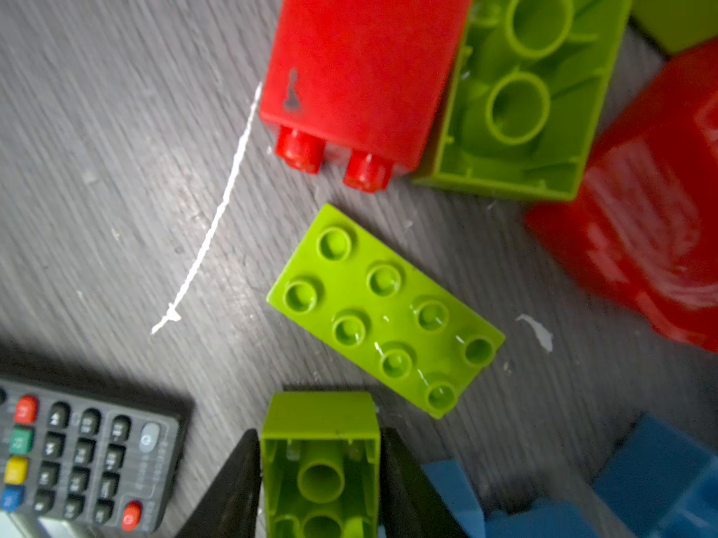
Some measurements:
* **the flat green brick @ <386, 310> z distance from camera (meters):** 0.09
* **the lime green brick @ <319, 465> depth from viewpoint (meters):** 0.09
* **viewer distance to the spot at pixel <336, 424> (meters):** 0.08
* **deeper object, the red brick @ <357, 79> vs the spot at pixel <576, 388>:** spot at pixel <576, 388>
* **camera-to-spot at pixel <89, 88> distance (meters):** 0.08
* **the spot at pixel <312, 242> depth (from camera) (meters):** 0.08
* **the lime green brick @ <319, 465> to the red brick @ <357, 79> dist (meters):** 0.09
